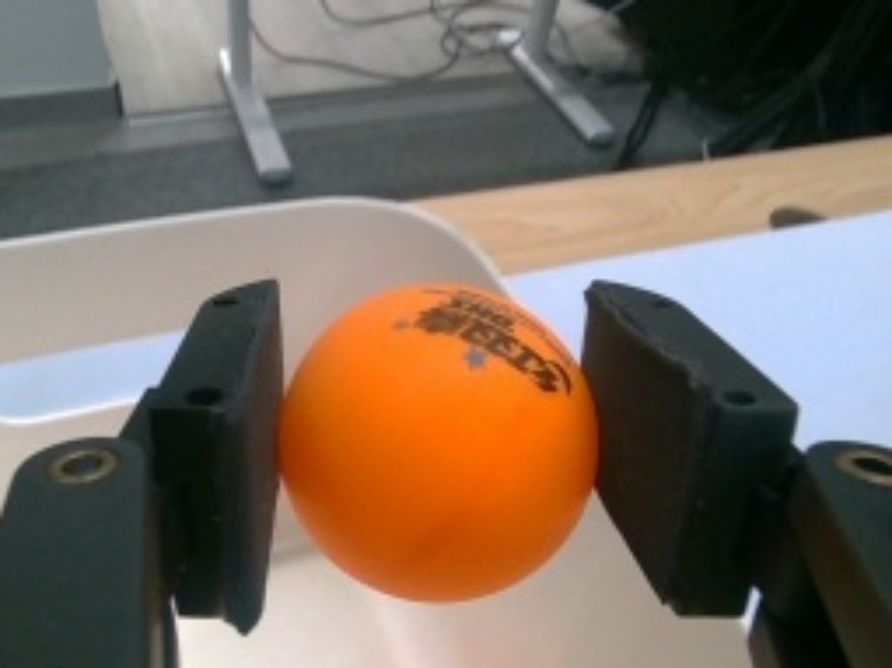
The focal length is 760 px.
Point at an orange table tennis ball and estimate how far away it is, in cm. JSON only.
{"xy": [439, 410], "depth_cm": 9.5}
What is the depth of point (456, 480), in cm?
9.3
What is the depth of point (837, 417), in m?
0.37
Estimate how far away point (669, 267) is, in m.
0.44
